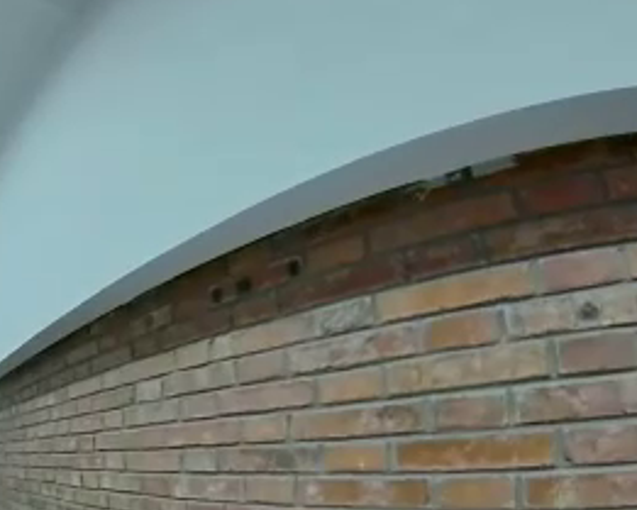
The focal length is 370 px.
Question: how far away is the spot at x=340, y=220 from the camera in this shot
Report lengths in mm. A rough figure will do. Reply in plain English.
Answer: It's roughly 655 mm from the lens.

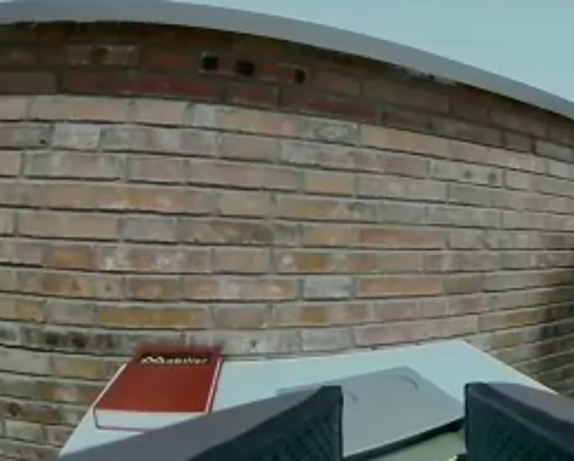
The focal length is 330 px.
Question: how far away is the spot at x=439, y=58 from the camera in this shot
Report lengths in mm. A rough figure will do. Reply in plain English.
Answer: It's roughly 598 mm from the lens.

